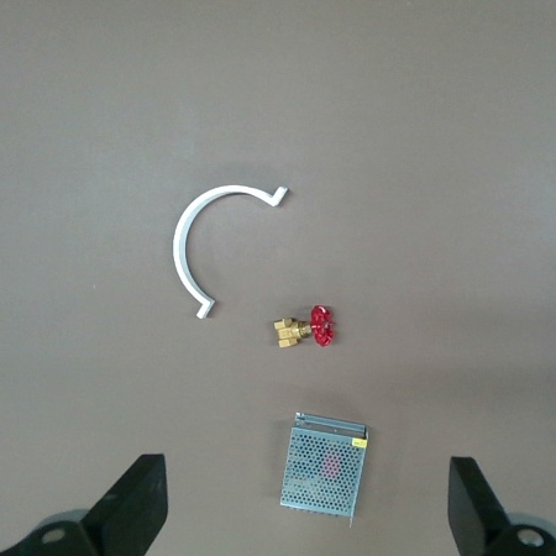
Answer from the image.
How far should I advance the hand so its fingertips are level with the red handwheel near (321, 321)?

0.430 m.

